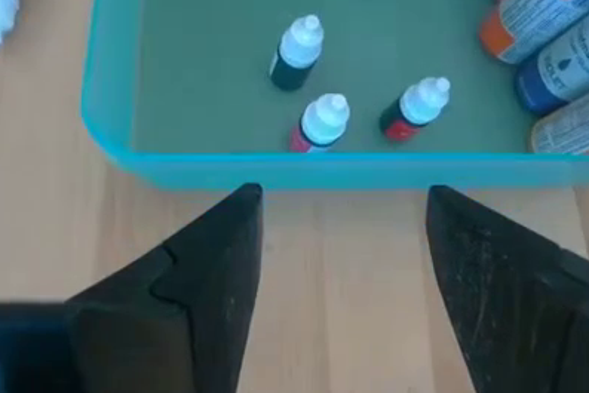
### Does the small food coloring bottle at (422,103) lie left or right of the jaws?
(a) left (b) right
b

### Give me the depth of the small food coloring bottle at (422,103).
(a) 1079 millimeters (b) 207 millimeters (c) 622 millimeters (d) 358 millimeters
b

